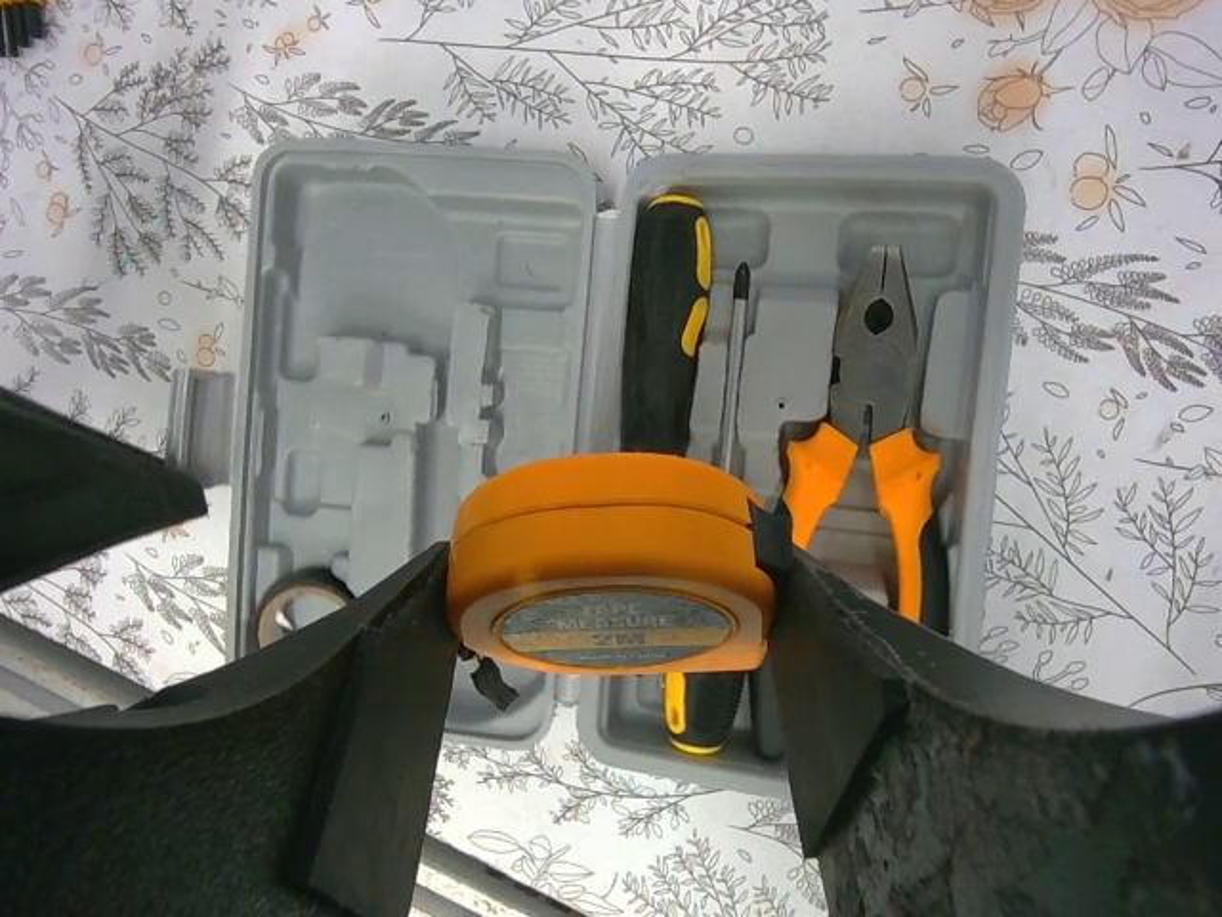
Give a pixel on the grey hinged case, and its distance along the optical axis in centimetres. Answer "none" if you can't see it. <411, 249>, 27.6 cm
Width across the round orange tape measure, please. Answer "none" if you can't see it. about 5.0 cm
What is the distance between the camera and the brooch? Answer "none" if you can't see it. none
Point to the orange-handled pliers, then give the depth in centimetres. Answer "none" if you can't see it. <875, 383>, 22.6 cm
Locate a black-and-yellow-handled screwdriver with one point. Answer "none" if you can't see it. <669, 287>
